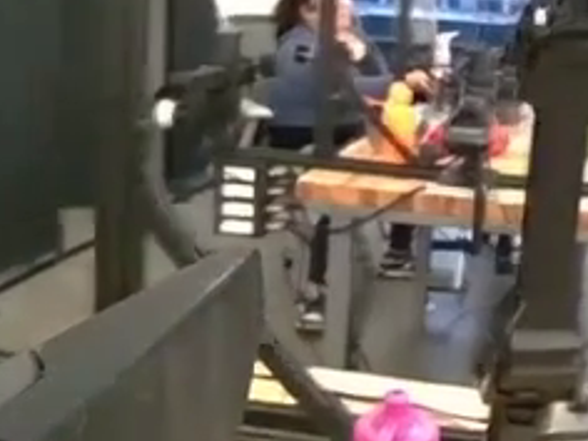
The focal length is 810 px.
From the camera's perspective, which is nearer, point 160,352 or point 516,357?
point 160,352

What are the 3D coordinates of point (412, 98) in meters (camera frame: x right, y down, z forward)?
(0.322, -0.330, 2.164)

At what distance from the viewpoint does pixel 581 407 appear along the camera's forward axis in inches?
29.38

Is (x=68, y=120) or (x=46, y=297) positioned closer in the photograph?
(x=46, y=297)

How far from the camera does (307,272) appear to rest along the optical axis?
2029 millimetres

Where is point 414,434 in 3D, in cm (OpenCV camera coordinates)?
(6.8, 11.8, 45.5)

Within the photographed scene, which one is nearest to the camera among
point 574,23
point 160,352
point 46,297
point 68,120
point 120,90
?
point 160,352

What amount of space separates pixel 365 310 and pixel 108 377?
1.960 metres

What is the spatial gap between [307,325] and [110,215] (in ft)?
4.494

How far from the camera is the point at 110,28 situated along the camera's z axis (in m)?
0.699

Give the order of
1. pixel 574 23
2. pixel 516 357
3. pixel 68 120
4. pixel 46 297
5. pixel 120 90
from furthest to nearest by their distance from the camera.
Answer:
1. pixel 68 120
2. pixel 46 297
3. pixel 120 90
4. pixel 516 357
5. pixel 574 23

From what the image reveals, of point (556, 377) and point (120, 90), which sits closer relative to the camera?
point (556, 377)

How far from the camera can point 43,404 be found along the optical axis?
0.071 metres

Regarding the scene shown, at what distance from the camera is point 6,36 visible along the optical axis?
330.5cm

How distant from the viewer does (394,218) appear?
1.800 metres

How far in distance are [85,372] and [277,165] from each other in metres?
1.884

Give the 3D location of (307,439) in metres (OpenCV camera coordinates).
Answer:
(0.017, 0.196, 0.764)

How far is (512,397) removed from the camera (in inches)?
26.54

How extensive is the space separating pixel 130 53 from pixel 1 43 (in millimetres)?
2802

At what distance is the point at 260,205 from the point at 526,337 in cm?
137.6

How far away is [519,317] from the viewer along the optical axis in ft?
2.091

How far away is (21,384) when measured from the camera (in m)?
0.075
